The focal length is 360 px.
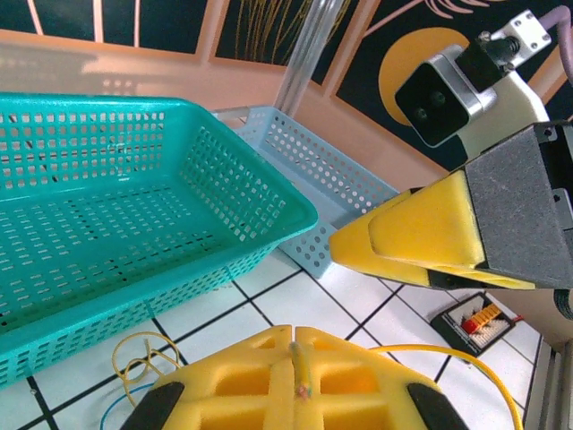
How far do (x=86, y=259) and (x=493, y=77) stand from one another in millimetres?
364

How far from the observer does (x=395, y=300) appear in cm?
48.9

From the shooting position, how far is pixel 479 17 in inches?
22.85

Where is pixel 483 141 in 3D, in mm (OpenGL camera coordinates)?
(110, 42, -194)

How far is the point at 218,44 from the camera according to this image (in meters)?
0.631

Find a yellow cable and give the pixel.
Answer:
(452,353)

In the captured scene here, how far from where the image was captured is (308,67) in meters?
0.791

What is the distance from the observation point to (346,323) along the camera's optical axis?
42.1 cm

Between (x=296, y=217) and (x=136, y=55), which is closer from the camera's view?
(x=296, y=217)

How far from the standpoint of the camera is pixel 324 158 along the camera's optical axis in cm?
61.2

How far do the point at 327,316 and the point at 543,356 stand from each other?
36.1cm

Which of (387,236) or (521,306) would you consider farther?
(521,306)

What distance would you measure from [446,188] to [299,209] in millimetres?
266

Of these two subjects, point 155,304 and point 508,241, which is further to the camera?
point 155,304

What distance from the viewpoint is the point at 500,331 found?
1.642ft

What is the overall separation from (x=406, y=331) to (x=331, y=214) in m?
0.222

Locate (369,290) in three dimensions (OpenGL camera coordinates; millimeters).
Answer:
(116, -101, -485)

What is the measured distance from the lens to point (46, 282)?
31.6 cm
